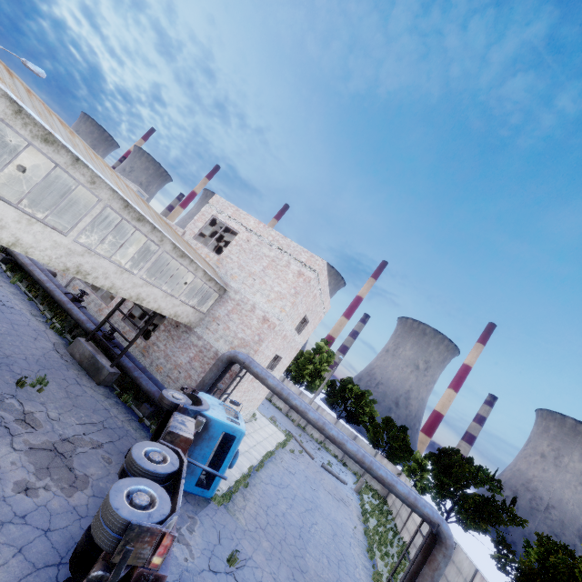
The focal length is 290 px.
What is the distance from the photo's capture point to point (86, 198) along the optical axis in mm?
22438

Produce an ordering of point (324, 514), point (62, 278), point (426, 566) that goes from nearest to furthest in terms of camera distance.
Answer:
point (426, 566) < point (324, 514) < point (62, 278)

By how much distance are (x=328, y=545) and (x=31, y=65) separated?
28.2m

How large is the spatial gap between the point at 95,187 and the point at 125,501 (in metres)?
8.16

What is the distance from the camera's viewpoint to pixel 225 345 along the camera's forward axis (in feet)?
56.1

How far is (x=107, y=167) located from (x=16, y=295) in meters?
12.5

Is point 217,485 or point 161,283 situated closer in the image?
point 217,485

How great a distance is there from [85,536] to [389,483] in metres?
10.4

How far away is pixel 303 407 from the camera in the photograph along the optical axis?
524 inches

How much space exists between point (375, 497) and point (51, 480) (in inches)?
1291

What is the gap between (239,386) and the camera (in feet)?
58.1

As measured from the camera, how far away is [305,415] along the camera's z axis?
43.2 ft

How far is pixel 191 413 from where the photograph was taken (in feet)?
35.9

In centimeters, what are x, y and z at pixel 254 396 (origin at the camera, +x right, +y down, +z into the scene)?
(-281, 801, 2220)

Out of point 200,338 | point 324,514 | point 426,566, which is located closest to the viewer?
point 426,566

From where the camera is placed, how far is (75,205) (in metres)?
22.3

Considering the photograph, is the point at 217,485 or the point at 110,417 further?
the point at 110,417

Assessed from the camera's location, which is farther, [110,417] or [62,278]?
[62,278]

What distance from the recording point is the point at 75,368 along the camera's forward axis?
14.0 m

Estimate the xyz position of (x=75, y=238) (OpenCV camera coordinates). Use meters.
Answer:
(-6.66, -1.61, 8.98)

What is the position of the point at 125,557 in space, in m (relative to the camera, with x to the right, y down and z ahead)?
(-2.78, 4.47, 4.88)

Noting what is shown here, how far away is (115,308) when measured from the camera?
1566 centimetres

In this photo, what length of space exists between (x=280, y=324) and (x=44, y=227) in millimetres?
11788
